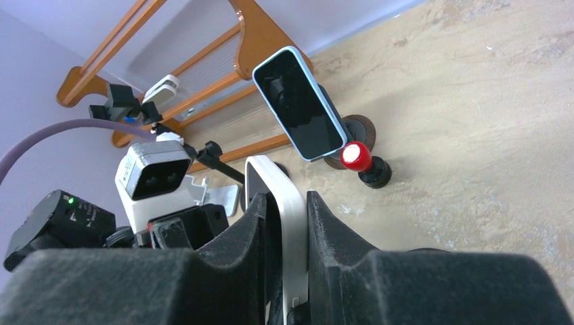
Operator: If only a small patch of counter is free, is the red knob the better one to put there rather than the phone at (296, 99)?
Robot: Yes.
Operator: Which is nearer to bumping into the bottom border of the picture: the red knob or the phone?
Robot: The red knob.
